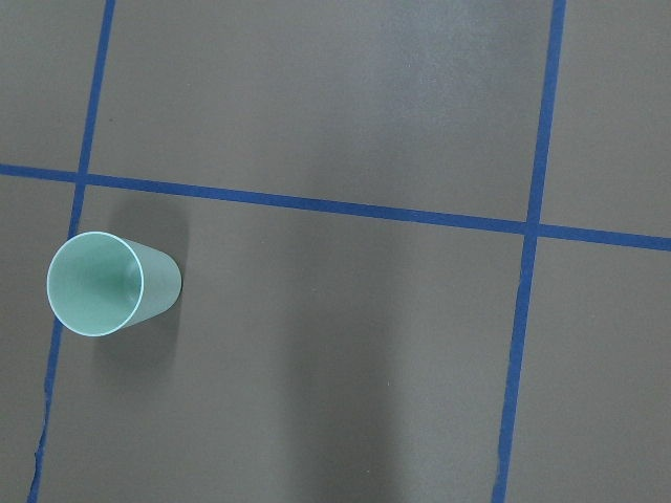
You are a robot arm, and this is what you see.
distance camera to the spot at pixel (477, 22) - 404 millimeters
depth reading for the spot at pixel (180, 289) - 431 millimeters
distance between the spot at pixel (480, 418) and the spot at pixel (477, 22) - 326 millimeters
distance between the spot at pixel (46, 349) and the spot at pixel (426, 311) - 348 millimeters
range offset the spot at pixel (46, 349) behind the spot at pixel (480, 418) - 59 millimeters
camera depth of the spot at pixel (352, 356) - 406 millimeters
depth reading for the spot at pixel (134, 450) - 429 millimeters
